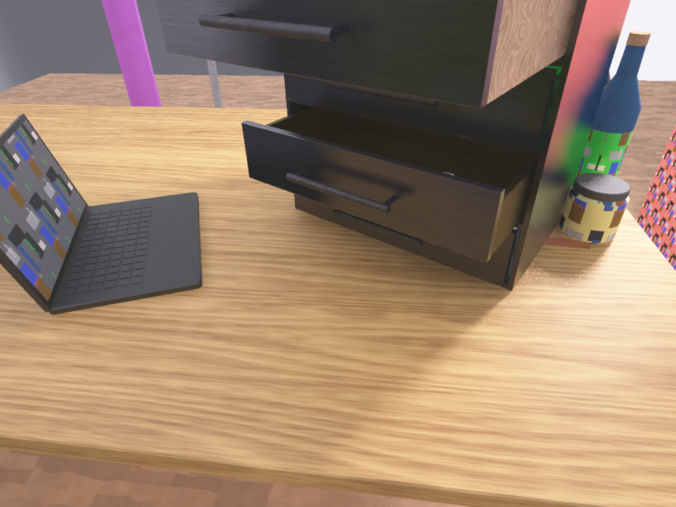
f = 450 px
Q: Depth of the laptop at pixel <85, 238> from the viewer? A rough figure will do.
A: ~0.79 m
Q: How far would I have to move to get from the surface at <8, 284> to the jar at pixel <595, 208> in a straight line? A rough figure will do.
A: ~0.94 m
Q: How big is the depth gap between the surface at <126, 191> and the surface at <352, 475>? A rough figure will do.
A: ~0.52 m
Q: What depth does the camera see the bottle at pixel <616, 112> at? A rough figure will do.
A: ~0.75 m
